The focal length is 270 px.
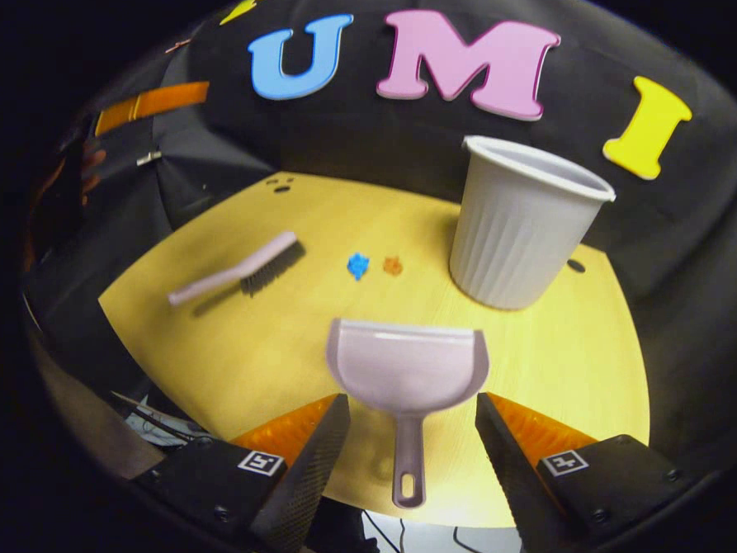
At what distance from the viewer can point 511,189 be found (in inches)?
8.98

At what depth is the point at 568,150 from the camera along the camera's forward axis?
14.31 inches

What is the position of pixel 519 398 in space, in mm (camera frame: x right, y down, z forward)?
(176, 169, 249)

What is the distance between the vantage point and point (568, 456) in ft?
0.161

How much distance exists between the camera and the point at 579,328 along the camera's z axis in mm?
315

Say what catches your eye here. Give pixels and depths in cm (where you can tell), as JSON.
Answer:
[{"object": "bin", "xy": [521, 224], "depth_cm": 24.4}, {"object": "dustpan", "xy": [407, 369]}, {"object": "brush", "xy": [239, 270], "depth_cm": 36.0}, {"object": "counter", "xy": [586, 361], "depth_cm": 26.7}, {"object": "blue scrap", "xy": [357, 266], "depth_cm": 41.6}, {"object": "orange scrap", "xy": [392, 266], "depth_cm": 42.9}]

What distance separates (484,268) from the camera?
319 millimetres

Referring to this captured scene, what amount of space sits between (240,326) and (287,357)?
0.098 metres

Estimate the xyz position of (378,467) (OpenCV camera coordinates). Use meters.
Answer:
(-0.001, 0.214, 0.198)

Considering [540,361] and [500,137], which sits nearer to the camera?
[540,361]

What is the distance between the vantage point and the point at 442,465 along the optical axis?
19.3 cm

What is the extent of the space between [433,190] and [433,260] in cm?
28.2

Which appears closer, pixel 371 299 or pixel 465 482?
pixel 465 482

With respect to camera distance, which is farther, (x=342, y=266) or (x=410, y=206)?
(x=410, y=206)

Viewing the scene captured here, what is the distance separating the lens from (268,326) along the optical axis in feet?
1.158

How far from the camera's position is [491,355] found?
0.300 meters

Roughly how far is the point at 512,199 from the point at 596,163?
380mm

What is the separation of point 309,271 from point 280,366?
19.5cm
